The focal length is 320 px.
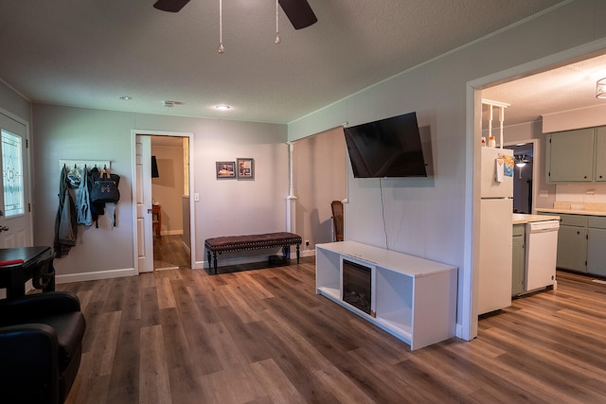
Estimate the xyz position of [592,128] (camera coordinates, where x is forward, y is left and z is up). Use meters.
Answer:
(4.67, -4.19, 1.07)

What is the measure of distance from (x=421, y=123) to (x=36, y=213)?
4.81m

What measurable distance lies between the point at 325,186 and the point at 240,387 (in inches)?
173

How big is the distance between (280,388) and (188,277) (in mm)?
3007

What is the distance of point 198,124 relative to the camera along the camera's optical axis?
5121 mm

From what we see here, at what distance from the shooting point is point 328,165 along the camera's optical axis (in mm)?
6156

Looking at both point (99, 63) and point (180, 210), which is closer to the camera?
point (99, 63)

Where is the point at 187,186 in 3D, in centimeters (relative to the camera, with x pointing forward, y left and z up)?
(600, 216, 28)

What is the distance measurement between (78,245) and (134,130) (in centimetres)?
179

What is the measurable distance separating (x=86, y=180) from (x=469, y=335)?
483cm

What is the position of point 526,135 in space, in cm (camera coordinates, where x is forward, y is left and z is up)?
(554, -385, 114)

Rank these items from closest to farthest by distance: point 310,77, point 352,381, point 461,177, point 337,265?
point 352,381 → point 461,177 → point 310,77 → point 337,265

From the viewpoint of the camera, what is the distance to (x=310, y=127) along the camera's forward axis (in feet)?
16.2

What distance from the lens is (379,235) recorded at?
361 centimetres

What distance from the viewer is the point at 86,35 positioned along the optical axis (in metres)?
2.35

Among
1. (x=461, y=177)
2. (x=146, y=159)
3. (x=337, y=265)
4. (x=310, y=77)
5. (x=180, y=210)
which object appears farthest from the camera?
(x=180, y=210)

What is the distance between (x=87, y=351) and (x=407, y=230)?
298 centimetres

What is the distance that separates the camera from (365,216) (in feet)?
12.4

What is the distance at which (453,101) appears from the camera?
2.73m

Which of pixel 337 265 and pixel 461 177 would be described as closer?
pixel 461 177

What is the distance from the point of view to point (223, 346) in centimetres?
262

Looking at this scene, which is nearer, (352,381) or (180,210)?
(352,381)

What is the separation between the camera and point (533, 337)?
8.99ft
